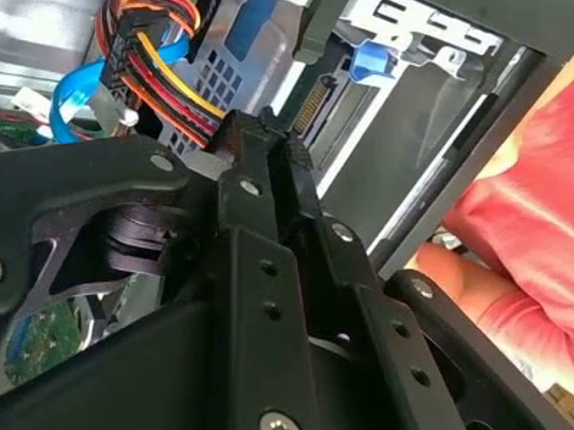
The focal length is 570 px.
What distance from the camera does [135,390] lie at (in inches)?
2.67

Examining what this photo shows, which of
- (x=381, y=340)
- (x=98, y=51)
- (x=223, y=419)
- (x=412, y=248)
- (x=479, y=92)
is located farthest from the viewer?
(x=98, y=51)

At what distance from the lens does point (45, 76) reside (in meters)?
0.295

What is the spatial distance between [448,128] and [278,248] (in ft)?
0.518

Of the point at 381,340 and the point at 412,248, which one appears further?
the point at 412,248

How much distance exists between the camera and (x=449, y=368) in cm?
10.9

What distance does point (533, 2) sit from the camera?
18.9 cm

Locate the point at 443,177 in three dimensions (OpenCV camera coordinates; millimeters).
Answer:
(64, -16, 244)

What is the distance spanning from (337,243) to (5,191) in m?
0.068

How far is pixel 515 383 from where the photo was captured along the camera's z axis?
105 mm

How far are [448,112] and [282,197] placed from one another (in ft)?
0.412

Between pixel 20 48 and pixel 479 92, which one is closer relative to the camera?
pixel 479 92

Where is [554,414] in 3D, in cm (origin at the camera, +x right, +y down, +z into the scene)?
(4.4, 3.3, 10.1)

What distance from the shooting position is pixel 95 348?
0.071 meters

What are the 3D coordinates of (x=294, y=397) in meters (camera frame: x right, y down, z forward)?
(0.001, 0.022, 0.070)

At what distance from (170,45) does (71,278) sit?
12.8 centimetres

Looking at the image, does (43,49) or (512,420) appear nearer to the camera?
(512,420)

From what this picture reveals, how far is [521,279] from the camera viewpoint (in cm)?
77.2

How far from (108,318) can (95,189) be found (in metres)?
0.262

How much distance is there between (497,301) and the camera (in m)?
0.790

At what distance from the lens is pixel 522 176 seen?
0.734m

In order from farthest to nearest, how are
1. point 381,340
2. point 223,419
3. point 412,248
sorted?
point 412,248
point 381,340
point 223,419

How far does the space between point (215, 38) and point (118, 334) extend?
0.548 feet
